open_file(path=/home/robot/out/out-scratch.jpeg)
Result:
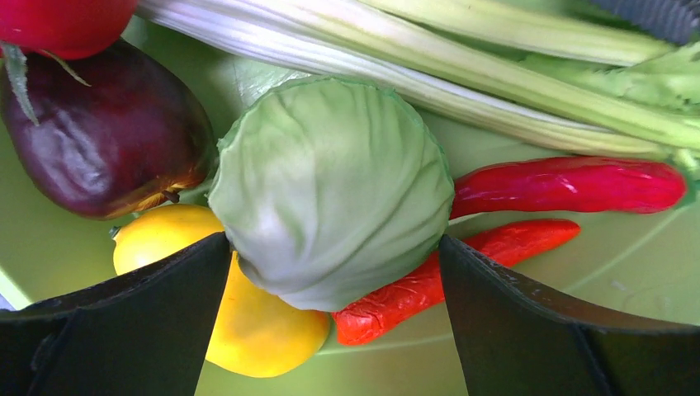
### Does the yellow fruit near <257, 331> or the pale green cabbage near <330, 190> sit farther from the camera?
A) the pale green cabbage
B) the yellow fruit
B

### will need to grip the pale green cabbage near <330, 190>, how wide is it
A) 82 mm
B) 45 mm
A

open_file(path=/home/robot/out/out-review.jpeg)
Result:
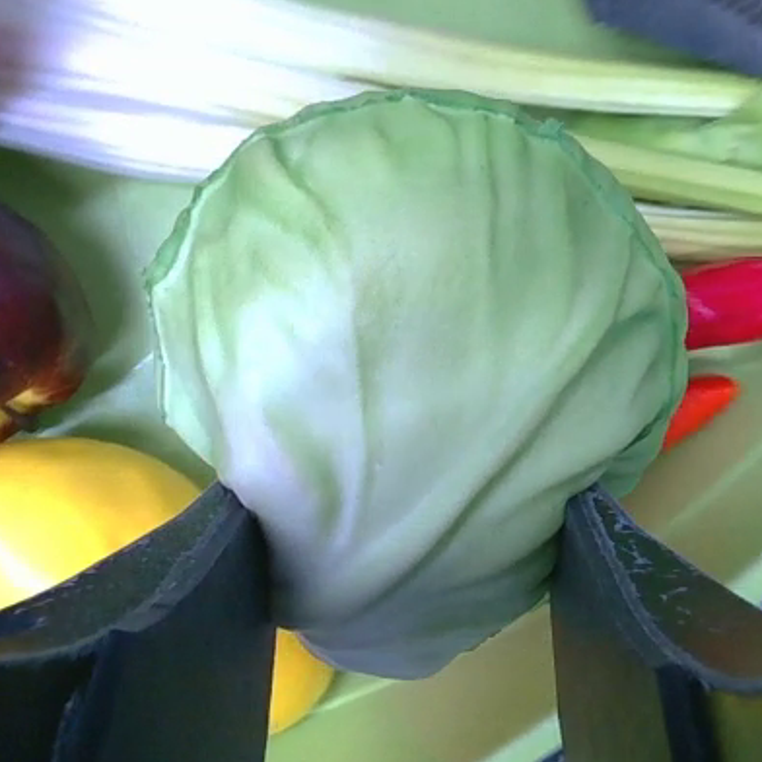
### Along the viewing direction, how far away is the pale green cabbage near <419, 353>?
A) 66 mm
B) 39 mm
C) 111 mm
C

